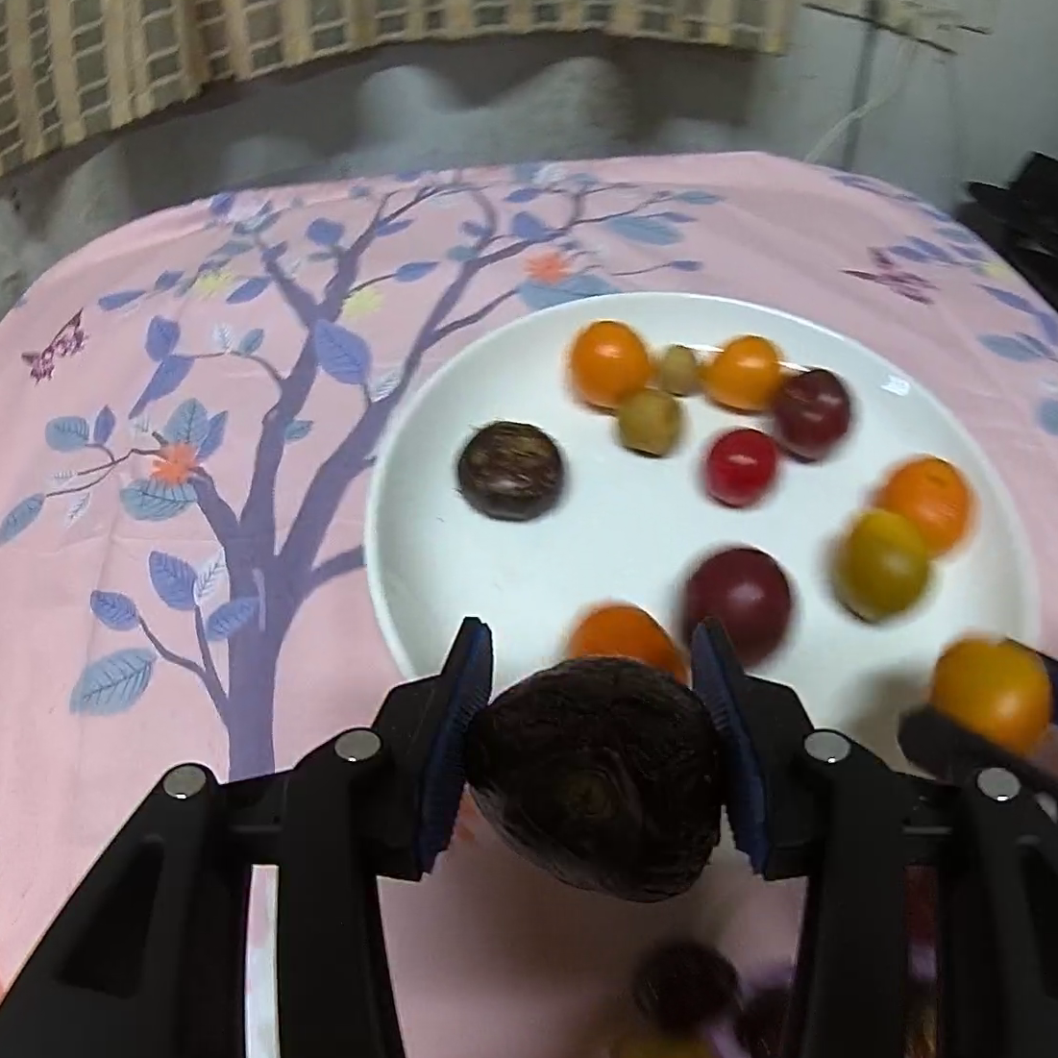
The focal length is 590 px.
Would a student be correct in claiming the camera is closer to the dark wrinkled fruit at pixel [598, 789] than to the dark plum? Return JSON. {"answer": "yes"}
Which side of the matching dark fruit at pixel [511, 469] is the midpoint between the dark plum and the matching dark fruit at pixel [511, 469], left or right? Return JSON. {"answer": "right"}
If you subtract the horizontal image position of the matching dark fruit at pixel [511, 469] from that of the dark plum, measured from the left edge, is the result positive? Return JSON. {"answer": "yes"}
If depth keying removed only the more distant of the dark wrinkled fruit at pixel [598, 789] and the dark plum, would the dark plum disappear from the picture? Return JSON. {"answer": "yes"}
